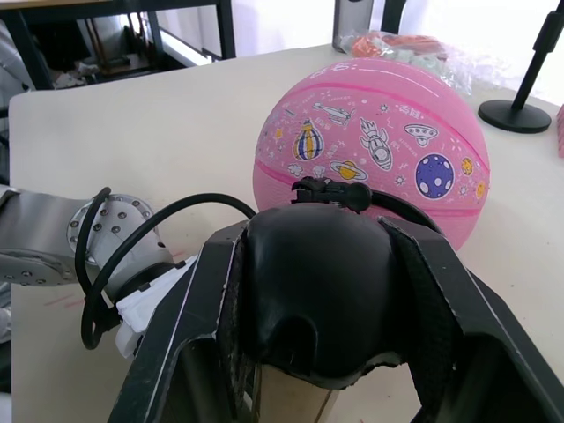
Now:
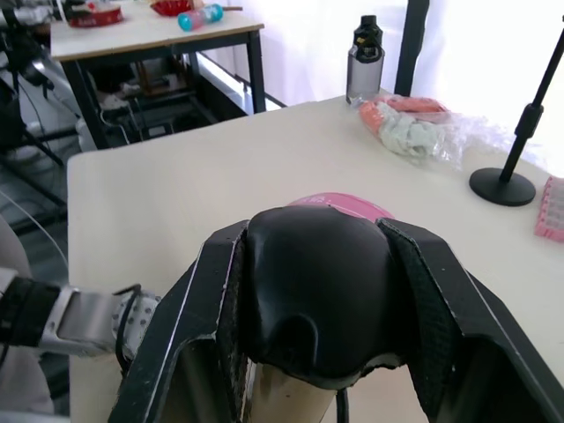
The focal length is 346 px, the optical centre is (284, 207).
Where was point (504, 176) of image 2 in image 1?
[517, 102]
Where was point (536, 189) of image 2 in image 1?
[550, 117]
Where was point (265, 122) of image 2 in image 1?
[245, 64]
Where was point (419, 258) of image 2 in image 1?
on the gripper
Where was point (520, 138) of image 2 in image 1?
[539, 54]
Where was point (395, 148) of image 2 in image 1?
hidden
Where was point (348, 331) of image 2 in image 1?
on the gripper
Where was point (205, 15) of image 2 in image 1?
out of view
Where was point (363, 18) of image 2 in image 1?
out of view
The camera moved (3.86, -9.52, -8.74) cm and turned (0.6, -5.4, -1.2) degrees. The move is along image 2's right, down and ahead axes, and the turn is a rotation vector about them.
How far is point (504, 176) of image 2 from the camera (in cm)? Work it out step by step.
Match in image 1: (517, 102)
Lens distortion: small
With the camera's turn undone = (517, 102) rotated by (-0.6, 5.4, 1.2) degrees = (569, 104)
Shift in y = 104 - 176 = -72 px
Pixels from centre = 104 - 207 = -103 px
Depth = (focal length * move down - pixels from centre * move ahead) / shift = (346 * (-9.52) - (-103) * (-8.74)) / (-72) = (-3293.92 - 900.22) / (-72) = -4194.14 / (-72) = 58.3 cm
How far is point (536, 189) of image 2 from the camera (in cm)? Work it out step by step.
Match in image 1: (550, 117)
Lens distortion: small
With the camera's turn undone = (550, 117) rotated by (-0.6, 5.4, 1.2) degrees = (607, 120)
Shift in x = 607 - 536 = 71 px
Pixels from centre = 607 - 284 = 323 px
Depth = (focal length * move right - pixels from centre * move ahead) / shift = (346 * 3.86 - 323 * (-8.74)) / 71 = (1335.56 - (-2823.02)) / 71 = 4158.58 / 71 = 58.6 cm
